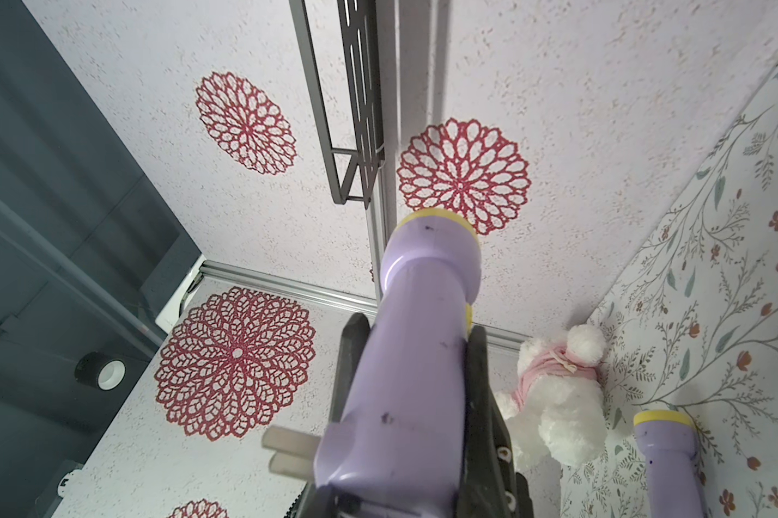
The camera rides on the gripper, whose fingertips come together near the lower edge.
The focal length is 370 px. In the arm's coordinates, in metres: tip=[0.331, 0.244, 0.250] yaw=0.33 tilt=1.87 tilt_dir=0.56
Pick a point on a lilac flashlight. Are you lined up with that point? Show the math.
Lilac flashlight: at (664, 430)
Where the gripper would land, going straight down: (399, 508)
Gap right in the picture: about 0.215 m
Gap up in the picture: about 0.196 m
Picture right, in the arm's axes = (cos(yaw), sin(yaw)) = (cos(0.33), sin(0.33)) = (0.946, 0.324)
Picture up, in the arm's axes = (-sin(yaw), cos(yaw)) = (-0.324, 0.946)
Move = gap right * picture right + gap up * picture up = 0.215 * (0.946, 0.324) + 0.196 * (-0.324, 0.946) = (0.140, 0.255) m
Target = tip + move = (0.331, 0.244) + (0.140, 0.255) = (0.471, 0.499) m
Distance to move = sqrt(0.140^2 + 0.255^2) = 0.291 m
Lined up (within 0.02 m)? 0.291 >= 0.02, so no
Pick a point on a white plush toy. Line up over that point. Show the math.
White plush toy: at (551, 411)
Where the gripper would land, going straight down: (399, 508)
Gap right in the picture: about 0.278 m
Gap up in the picture: about 0.286 m
Picture right, in the arm's axes = (cos(yaw), sin(yaw)) = (cos(0.33), sin(0.33)) = (0.946, 0.324)
Picture up, in the arm's axes = (-sin(yaw), cos(yaw)) = (-0.324, 0.946)
Move = gap right * picture right + gap up * picture up = 0.278 * (0.946, 0.324) + 0.286 * (-0.324, 0.946) = (0.170, 0.361) m
Target = tip + move = (0.331, 0.244) + (0.170, 0.361) = (0.501, 0.605) m
Distance to move = sqrt(0.170^2 + 0.361^2) = 0.399 m
Lined up before the move (within 0.02 m)? 0.399 >= 0.02, so no
